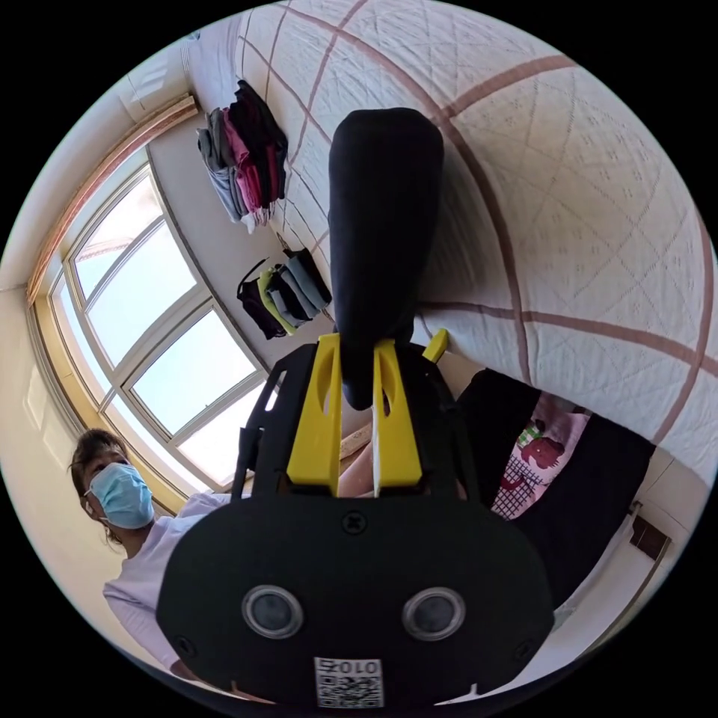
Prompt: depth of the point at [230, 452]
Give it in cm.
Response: I'd estimate 166.6 cm.

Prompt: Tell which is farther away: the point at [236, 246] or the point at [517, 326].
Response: The more distant is the point at [236, 246].

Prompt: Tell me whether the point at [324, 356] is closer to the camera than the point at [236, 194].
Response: Yep.

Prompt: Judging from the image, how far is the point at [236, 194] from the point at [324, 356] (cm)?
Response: Best guess: 60.2 cm.

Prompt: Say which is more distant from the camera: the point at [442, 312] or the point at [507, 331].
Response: The point at [442, 312] is more distant.

